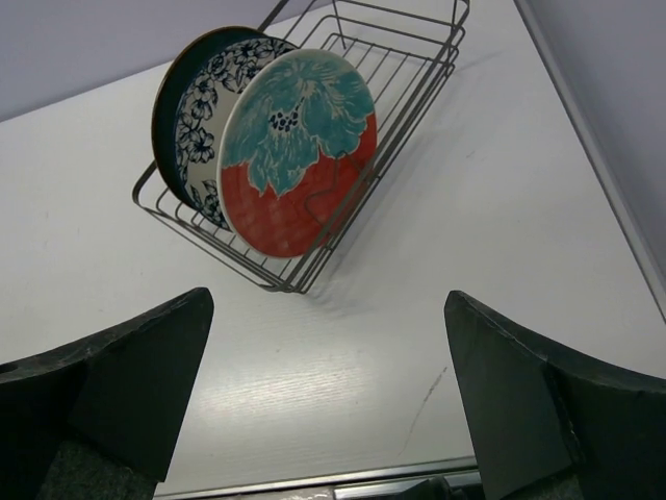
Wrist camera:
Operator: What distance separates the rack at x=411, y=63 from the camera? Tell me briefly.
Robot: The rack at x=411, y=63 sits 57.5 cm from the camera.
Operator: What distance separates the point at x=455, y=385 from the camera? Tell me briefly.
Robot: The point at x=455, y=385 sits 41.4 cm from the camera.
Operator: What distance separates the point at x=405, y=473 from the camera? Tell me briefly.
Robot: The point at x=405, y=473 sits 39.7 cm from the camera.
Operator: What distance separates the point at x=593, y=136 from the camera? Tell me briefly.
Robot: The point at x=593, y=136 sits 47.5 cm from the camera.
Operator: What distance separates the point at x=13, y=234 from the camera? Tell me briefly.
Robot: The point at x=13, y=234 sits 66.8 cm from the camera.
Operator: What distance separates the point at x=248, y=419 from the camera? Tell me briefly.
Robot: The point at x=248, y=419 sits 45.8 cm from the camera.
